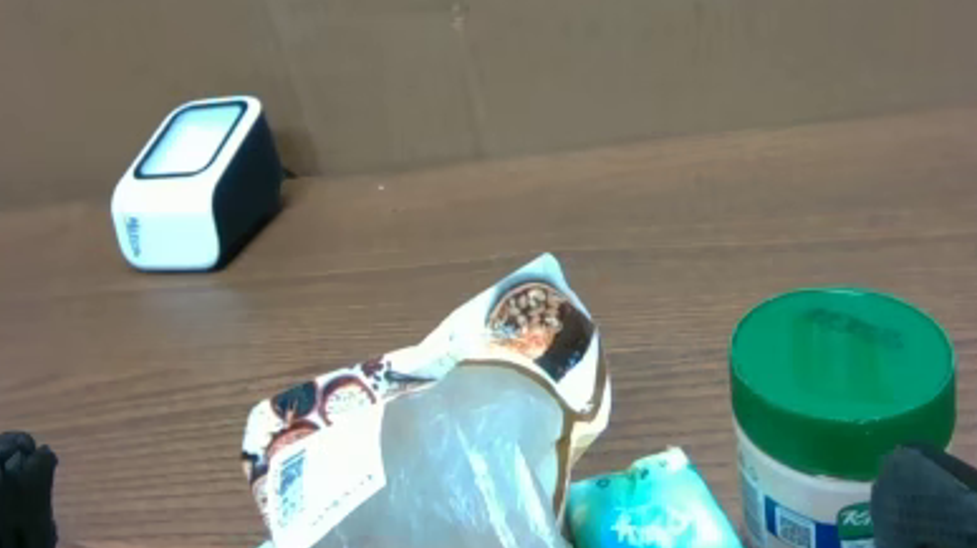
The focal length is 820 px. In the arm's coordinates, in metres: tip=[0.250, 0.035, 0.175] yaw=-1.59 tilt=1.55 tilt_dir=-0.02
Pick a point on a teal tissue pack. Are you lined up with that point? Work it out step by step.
Teal tissue pack: pixel (667, 541)
Spot straight below the gripper: below the picture
Offset right in the picture ≈ 0.029 m
Offset up in the picture ≈ 0.118 m
Picture right, in the arm's axes = (cos(yaw), sin(yaw)) = (cos(-1.59), sin(-1.59)) = (-0.019, -1.000)
Picture up, in the arm's axes = (-sin(yaw), cos(yaw)) = (1.000, -0.019)
Move = offset right · picture right + offset up · picture up = 0.029 · (-0.019, -1.000) + 0.118 · (1.000, -0.019) = (0.117, -0.031) m
Target = tip + move = (0.250, 0.035) + (0.117, -0.031) = (0.367, 0.004) m
Length of the move = √(0.117² + (-0.031)²) = 0.121 m
Lined up (within 0.02 m)? 0.121 ≥ 0.02, so no
